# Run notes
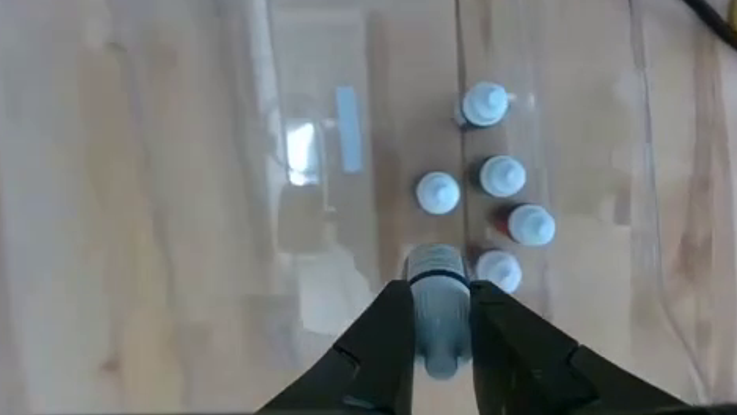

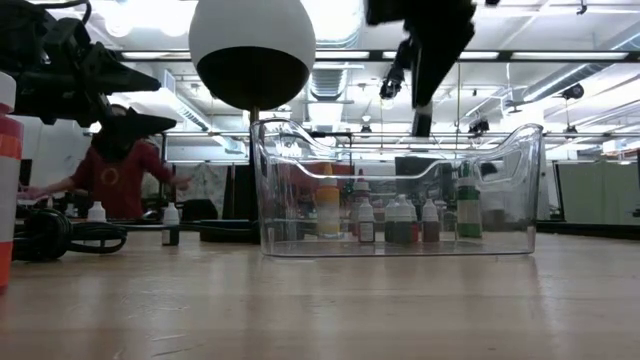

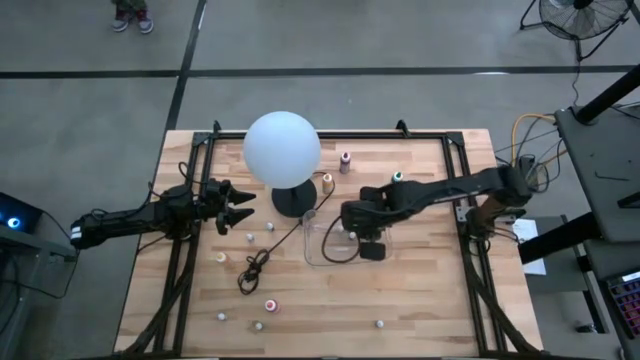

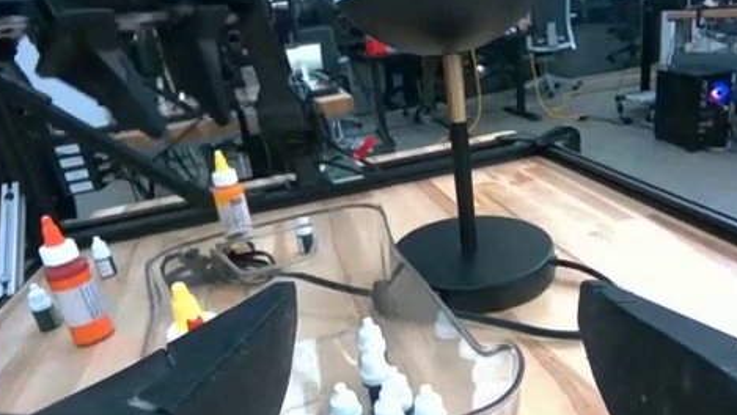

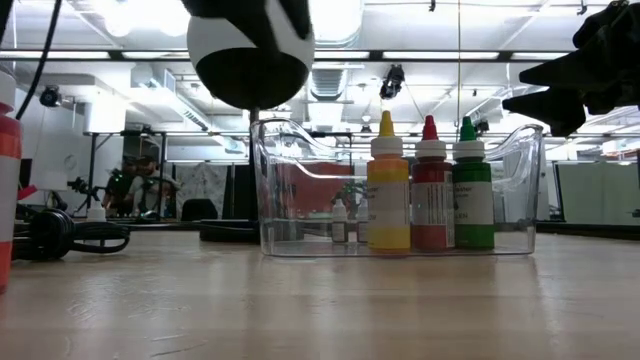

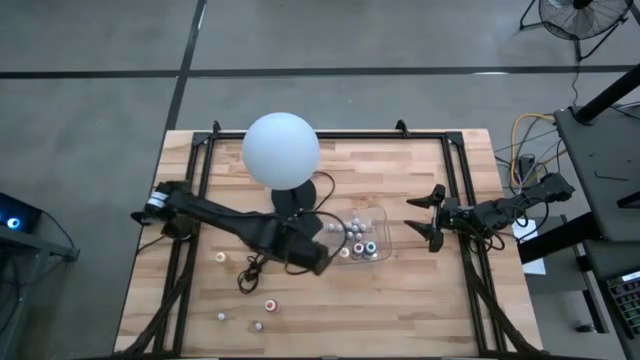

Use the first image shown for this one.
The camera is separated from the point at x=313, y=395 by 62 millimetres.
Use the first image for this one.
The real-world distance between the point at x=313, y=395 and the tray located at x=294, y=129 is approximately 199 millimetres.
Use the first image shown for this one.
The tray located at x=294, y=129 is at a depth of 250 millimetres.
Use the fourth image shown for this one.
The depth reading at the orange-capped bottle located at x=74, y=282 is 459 millimetres.
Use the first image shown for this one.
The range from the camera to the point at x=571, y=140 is 250 millimetres.
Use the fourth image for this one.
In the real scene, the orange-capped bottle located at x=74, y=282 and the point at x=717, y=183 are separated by 3077 millimetres, point to point.
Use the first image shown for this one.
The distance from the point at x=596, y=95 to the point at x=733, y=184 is 87 millimetres.
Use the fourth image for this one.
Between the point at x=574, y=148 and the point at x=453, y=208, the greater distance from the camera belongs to the point at x=574, y=148.
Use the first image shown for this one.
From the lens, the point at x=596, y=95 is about 248 millimetres away.
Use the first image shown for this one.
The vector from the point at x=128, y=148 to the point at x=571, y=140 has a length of 215 millimetres.
